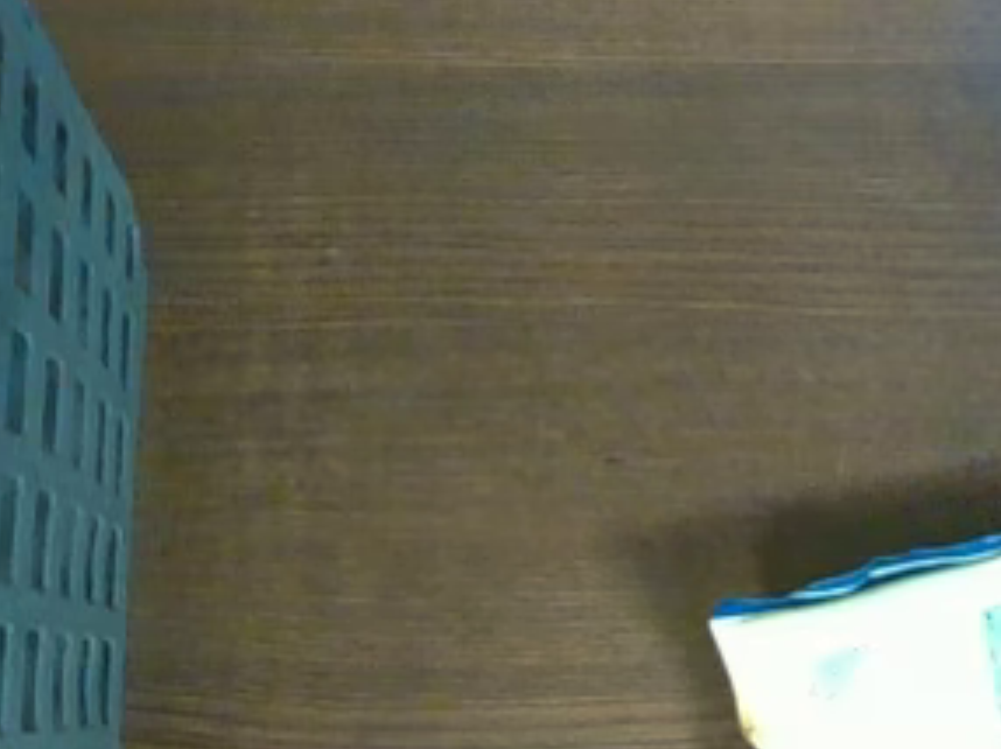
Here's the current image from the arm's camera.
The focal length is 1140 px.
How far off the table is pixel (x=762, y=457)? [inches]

It's 0.0in up.

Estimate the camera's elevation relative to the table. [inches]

It's 16.5in up.

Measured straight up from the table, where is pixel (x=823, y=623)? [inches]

Its height is 1.3in.

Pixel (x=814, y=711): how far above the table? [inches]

It's 1.1in up.

